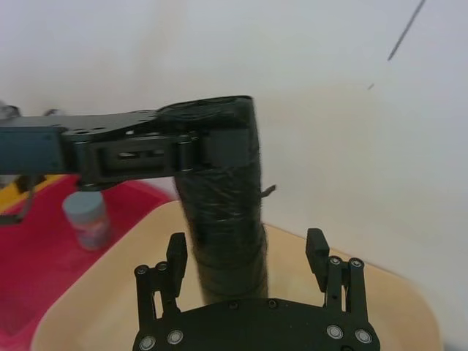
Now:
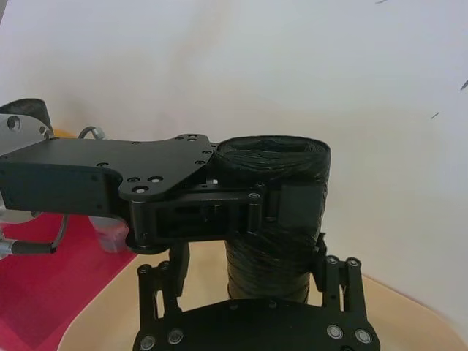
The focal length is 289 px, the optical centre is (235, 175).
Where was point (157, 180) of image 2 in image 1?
[100, 129]
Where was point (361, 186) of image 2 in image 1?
[318, 160]
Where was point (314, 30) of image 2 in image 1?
[258, 17]
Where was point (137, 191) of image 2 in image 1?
[79, 134]
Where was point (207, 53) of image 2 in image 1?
[168, 48]
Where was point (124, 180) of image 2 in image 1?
[69, 130]
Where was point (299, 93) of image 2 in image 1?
[253, 77]
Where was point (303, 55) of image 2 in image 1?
[253, 42]
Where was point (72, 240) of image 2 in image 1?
[51, 242]
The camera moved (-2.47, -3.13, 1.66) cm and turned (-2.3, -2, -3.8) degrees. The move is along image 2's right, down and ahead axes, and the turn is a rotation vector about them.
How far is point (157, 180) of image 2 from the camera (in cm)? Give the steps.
In image 1: (100, 129)
Lens distortion: small
Corrected for the turn = (100, 129) rotated by (2.3, 2, 3.8) degrees = (115, 109)
Disparity in y = 109 − 180 = -71 px
Pixels from centre = 109 − 175 = -66 px
Depth = (focal length × move down − pixels from centre × move ahead) / disparity = (289 × (-3.13) − (-66) × 1.66) / (-71) = (-904.57 − (-109.56)) / (-71) = -795.01 / (-71) = 11.2 cm
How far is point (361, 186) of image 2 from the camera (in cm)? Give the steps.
In image 1: (318, 160)
Lens distortion: small
Corrected for the turn = (318, 160) rotated by (2.3, 2, 3.8) degrees = (330, 154)
Disparity in y = 154 − 186 = -32 px
Pixels from centre = 154 − 175 = -21 px
Depth = (focal length × move down − pixels from centre × move ahead) / disparity = (289 × (-3.13) − (-21) × 1.66) / (-32) = (-904.57 − (-34.86)) / (-32) = -869.71 / (-32) = 27.2 cm
